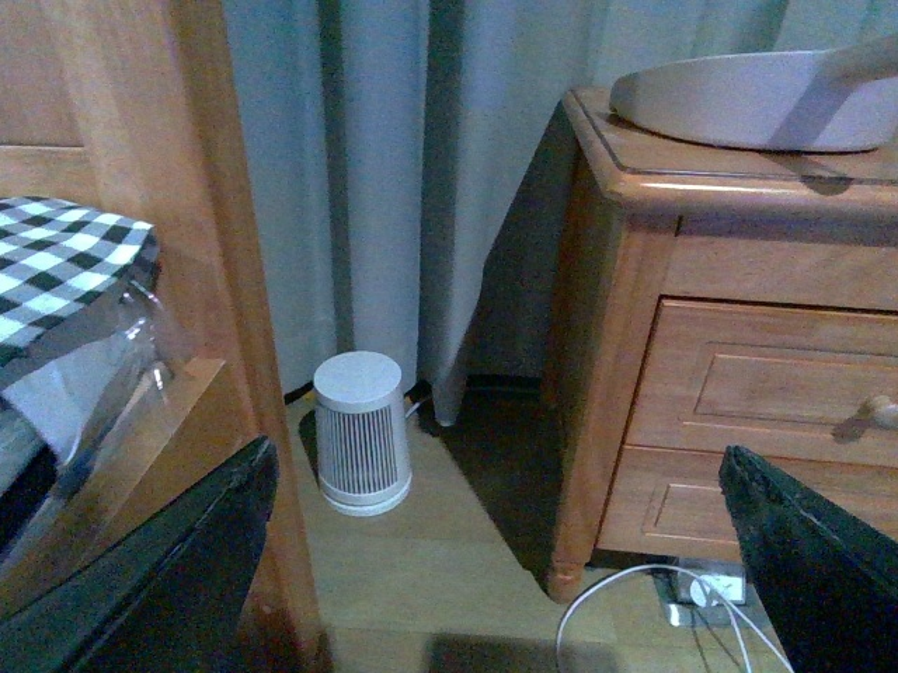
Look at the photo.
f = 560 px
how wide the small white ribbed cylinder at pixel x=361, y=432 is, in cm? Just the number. 12.0
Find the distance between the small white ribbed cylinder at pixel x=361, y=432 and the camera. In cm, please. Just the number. 72.2
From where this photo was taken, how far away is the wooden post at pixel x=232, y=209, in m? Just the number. 0.333
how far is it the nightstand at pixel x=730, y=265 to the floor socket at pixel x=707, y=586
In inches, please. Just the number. 17.4
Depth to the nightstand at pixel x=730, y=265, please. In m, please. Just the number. 0.390
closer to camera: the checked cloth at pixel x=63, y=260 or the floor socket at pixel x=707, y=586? checked cloth
